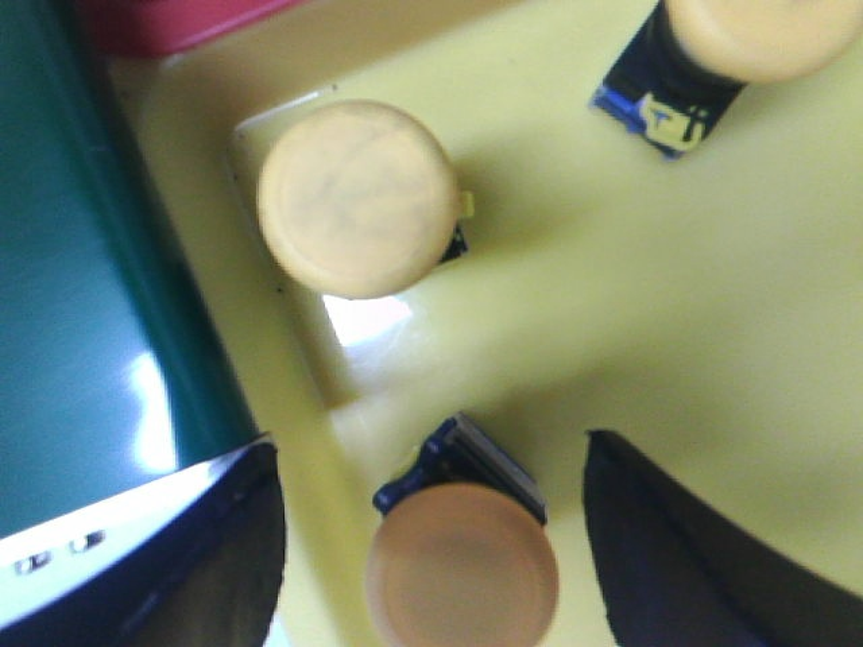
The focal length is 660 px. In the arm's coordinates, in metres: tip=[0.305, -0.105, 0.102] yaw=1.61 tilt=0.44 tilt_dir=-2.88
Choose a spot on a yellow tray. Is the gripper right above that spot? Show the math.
Yellow tray: at (672, 303)
Going straight down, the gripper lands at: (457, 449)
Gap right in the image ≈ 0.065 m
Gap up in the image ≈ 0.038 m
Image right, in the arm's axes = (cos(yaw), sin(yaw)) = (cos(1.61), sin(1.61)) = (-0.039, 0.999)
Image up, in the arm's axes = (-sin(yaw), cos(yaw)) = (-0.999, -0.039)
Move = gap right × image right + gap up × image up = 0.065 × (-0.039, 0.999) + 0.038 × (-0.999, -0.039) = (-0.040, 0.063) m
New position = tip + move = (0.305, -0.105) + (-0.040, 0.063) = (0.265, -0.042) m
Distance to move = √((-0.040)² + 0.063²) = 0.075 m
Lined up (within 0.02 m)? 0.075 ≥ 0.02, so no
